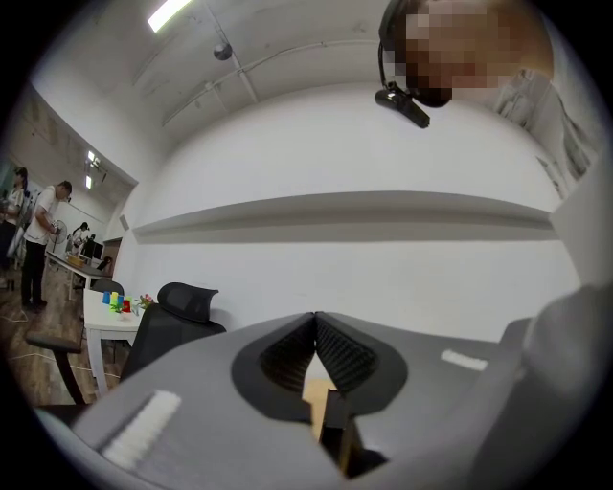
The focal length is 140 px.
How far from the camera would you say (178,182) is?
94.2 centimetres

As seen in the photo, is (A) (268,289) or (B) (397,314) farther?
(A) (268,289)

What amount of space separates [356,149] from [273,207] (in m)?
0.488

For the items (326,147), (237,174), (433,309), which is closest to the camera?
(433,309)

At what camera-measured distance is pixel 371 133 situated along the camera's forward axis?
62.7 cm

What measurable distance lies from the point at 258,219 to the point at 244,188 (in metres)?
0.183

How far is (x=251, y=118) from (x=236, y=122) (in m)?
0.211

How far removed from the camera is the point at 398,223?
23.69 inches

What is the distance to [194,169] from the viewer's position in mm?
923

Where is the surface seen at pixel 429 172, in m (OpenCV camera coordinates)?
(0.528, -0.311, 0.480)

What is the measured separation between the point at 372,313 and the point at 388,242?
30.9 centimetres

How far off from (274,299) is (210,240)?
0.570 meters

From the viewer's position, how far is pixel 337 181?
1.817 ft

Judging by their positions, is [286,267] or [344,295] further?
[286,267]

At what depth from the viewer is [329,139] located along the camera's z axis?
0.666m

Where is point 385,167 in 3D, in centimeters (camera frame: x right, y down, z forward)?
(33.1, -33.0, 53.2)

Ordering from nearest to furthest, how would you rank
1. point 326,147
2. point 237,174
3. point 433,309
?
point 433,309 < point 326,147 < point 237,174

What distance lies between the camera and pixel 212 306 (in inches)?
26.14

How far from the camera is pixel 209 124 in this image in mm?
1345

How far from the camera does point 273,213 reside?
722 millimetres

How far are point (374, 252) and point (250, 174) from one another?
2.384 ft

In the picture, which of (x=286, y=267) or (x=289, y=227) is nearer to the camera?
(x=286, y=267)

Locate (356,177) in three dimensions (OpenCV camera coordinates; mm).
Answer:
(198, -271, 541)
